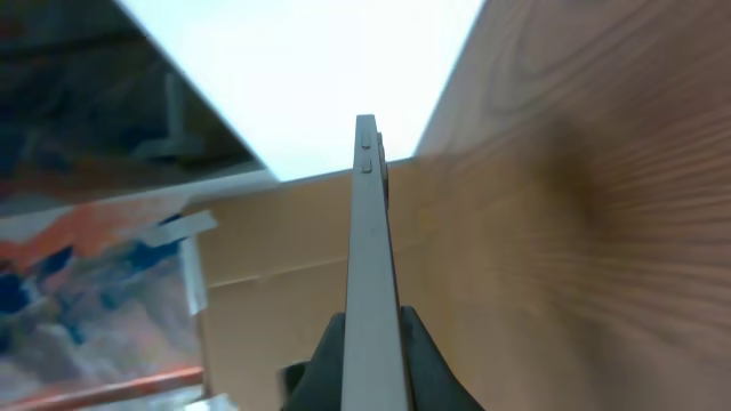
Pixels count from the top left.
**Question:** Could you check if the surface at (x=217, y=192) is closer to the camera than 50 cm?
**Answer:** nope

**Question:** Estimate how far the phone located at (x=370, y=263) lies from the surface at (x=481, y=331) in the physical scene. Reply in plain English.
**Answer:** approx 63.5 cm

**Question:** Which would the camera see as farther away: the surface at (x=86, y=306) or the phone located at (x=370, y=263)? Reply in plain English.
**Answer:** That would be the surface at (x=86, y=306).

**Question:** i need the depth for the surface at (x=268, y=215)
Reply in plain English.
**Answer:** 95.1 cm from the camera.

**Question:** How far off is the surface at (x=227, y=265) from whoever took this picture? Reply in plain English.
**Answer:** About 92.3 cm.

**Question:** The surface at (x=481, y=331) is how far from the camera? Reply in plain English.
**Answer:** It's 65.1 cm away.

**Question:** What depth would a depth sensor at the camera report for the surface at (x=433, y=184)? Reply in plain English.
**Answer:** Somewhere near 79.9 cm.

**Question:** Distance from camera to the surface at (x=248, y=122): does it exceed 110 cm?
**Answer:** nope

